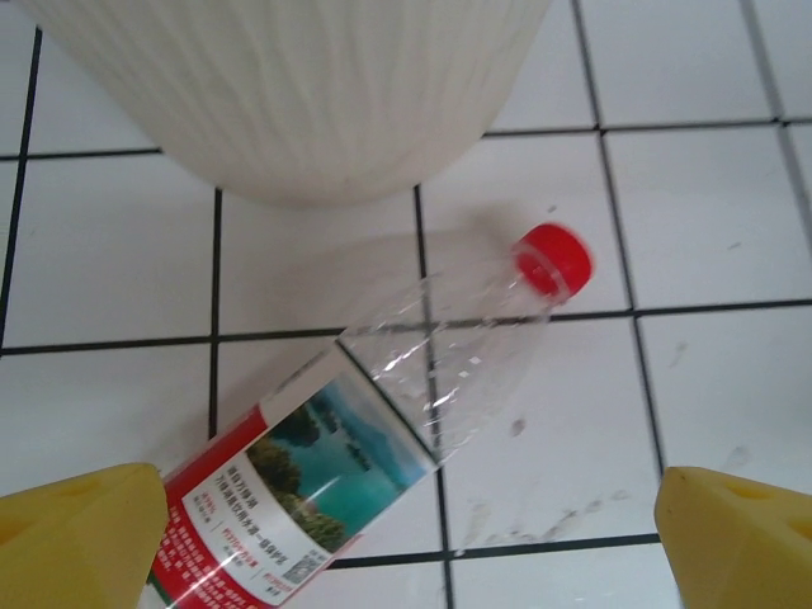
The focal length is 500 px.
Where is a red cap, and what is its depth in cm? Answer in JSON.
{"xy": [555, 258], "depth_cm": 19.8}
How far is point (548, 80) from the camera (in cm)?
27.1
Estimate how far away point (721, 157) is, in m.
0.26
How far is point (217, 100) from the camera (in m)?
0.16
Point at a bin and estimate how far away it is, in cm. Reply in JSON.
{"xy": [291, 90], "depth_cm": 15.0}
